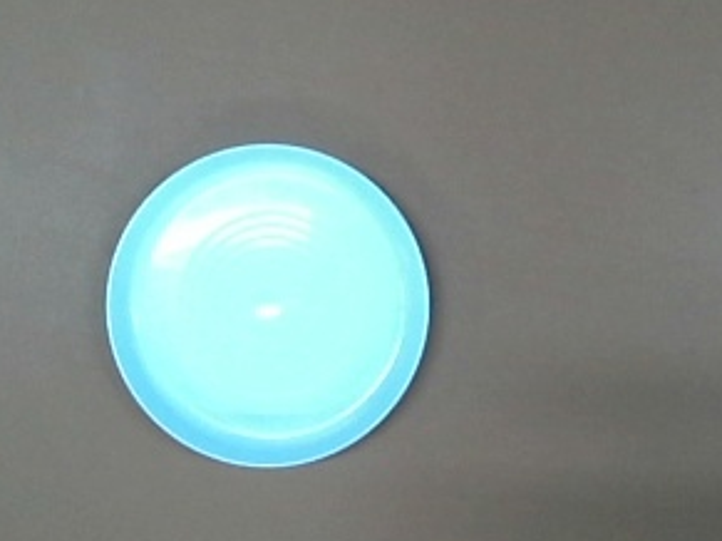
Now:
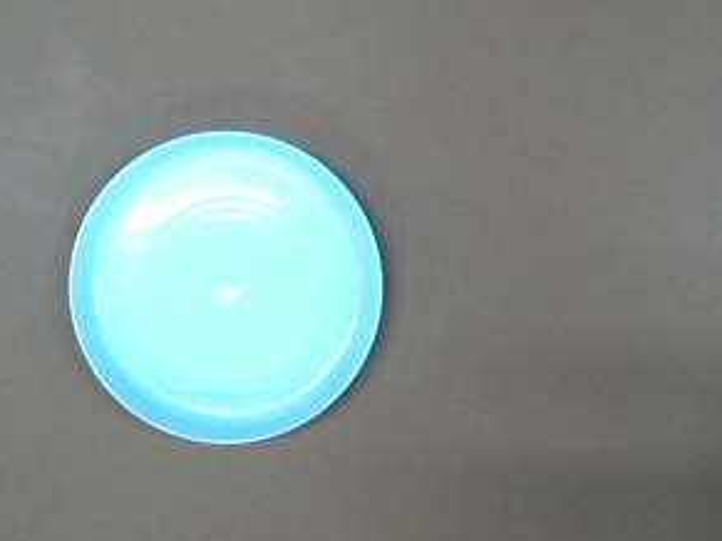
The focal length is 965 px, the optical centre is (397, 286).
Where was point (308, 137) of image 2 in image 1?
[350, 149]
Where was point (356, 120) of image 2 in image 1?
[398, 131]
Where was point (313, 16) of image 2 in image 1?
[353, 25]
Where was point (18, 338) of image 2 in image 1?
[55, 360]
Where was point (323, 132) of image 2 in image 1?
[365, 144]
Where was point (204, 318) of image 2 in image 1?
[244, 337]
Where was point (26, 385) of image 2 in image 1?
[62, 408]
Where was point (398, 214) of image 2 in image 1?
[442, 227]
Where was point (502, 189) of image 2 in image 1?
[550, 200]
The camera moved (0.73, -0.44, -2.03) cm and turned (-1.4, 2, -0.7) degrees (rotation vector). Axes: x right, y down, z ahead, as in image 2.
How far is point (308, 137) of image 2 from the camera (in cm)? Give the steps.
Match in image 1: (350, 149)
Lens distortion: small
Without the rotation = (350, 149) rotated by (1.4, -2, 0.7) degrees = (318, 124)
Disparity in y = 124 - 137 = -13 px
Pixels from centre = 124 - 286 = -162 px
Depth = (focal length * move down - pixels from centre * move ahead) / disparity = (965 * (-0.44) - (-162) * (-2.03)) / (-13) = (-424.6 - 328.86) / (-13) = -753.46 / (-13) = 58.0 cm
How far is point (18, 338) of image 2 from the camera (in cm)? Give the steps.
Match in image 1: (55, 360)
Lens distortion: small
Without the rotation = (55, 360) rotated by (1.4, -2, 0.7) degrees = (16, 333)
Disparity in y = 333 - 338 = -5 px, too small to triangulate
Depth by eye: about 58.5 cm
